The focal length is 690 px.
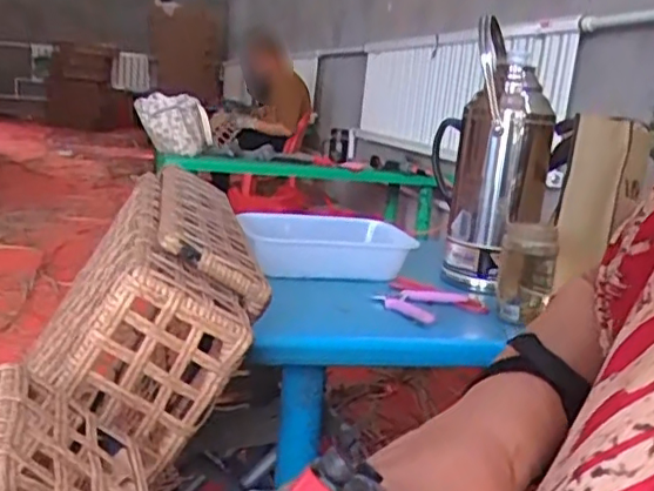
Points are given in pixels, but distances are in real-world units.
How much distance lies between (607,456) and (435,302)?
2.762 feet

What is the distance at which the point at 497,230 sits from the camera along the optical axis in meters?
1.136

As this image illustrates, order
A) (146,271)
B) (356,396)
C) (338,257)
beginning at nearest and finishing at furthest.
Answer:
(146,271)
(338,257)
(356,396)

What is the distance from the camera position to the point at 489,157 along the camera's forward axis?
1.131 m

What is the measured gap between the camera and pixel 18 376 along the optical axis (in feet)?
1.624

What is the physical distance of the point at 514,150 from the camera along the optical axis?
1.121 meters

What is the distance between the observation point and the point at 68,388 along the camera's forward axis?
0.599 m

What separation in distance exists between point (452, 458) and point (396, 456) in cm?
2.1

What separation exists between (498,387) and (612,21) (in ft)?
6.949

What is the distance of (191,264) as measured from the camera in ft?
2.357

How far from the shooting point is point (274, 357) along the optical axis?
835mm

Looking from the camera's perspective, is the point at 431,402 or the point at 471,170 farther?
the point at 431,402

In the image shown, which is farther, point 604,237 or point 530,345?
point 604,237

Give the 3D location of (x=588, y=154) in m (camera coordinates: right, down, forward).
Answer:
(0.392, -0.136, 1.028)

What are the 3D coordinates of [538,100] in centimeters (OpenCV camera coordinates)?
(35.0, -24.0, 113.8)

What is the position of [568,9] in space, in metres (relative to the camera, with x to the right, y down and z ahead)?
(0.903, -0.878, 2.565)

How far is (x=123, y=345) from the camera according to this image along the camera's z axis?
60.5 centimetres

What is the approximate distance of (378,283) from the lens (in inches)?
44.92

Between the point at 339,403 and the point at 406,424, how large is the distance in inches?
7.17

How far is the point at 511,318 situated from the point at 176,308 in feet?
1.765

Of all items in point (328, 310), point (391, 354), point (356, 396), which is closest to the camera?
point (391, 354)

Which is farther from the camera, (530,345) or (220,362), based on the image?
(220,362)

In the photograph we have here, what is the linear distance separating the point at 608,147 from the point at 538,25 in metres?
1.676
